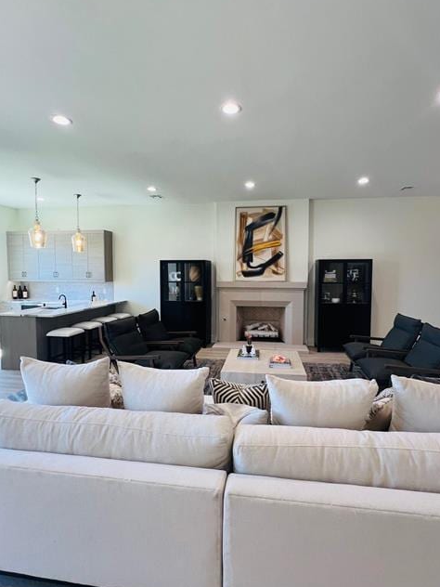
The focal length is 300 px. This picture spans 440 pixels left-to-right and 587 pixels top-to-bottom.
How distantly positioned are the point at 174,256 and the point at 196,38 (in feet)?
15.2

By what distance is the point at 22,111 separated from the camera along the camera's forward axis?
2.64 metres

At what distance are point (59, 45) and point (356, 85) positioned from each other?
2017 millimetres

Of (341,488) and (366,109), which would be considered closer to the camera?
(341,488)

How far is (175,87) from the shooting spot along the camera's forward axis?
224cm

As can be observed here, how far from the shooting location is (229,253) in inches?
228

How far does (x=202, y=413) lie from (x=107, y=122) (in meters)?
2.71

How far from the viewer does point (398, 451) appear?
3.73 feet

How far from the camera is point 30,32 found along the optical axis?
175 centimetres

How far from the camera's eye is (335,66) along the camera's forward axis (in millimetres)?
1934

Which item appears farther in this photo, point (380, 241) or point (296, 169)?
point (380, 241)

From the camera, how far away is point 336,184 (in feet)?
15.0

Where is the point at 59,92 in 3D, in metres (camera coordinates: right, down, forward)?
(-1.22, -1.55, 2.33)

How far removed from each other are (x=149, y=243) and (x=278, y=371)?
13.9ft

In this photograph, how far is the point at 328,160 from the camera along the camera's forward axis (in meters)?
3.59

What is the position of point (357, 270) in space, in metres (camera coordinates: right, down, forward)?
(2.50, -0.41, 5.28)

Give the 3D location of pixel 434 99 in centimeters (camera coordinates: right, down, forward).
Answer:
(174, -156, 228)

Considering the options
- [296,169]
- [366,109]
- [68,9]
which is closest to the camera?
[68,9]

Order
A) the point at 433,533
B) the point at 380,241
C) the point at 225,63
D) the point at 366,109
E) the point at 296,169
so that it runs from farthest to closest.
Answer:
the point at 380,241 → the point at 296,169 → the point at 366,109 → the point at 225,63 → the point at 433,533

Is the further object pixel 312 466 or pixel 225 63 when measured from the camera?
pixel 225 63

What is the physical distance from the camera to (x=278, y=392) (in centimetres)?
144

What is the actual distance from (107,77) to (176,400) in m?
2.24

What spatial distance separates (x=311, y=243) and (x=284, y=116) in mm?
3364
